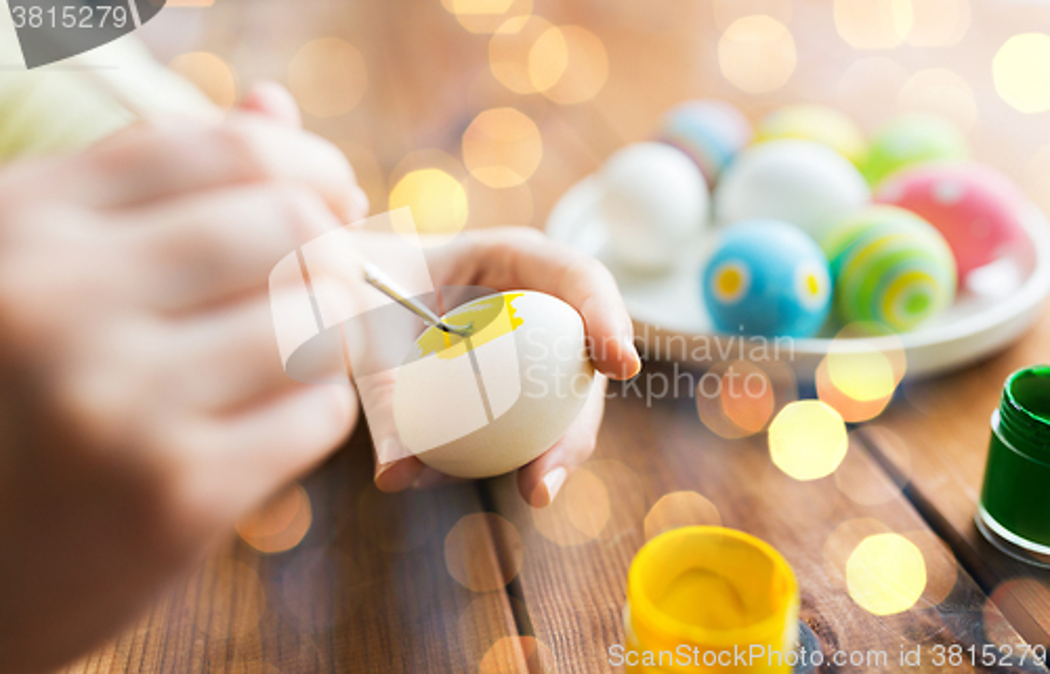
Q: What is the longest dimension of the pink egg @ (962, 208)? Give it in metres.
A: 0.052 metres.
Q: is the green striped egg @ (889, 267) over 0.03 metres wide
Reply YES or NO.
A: YES.
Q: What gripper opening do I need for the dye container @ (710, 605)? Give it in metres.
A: 0.038 metres.
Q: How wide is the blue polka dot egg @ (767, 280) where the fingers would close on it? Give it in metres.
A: 0.044 metres.
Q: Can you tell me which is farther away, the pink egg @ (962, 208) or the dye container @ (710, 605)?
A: The pink egg.
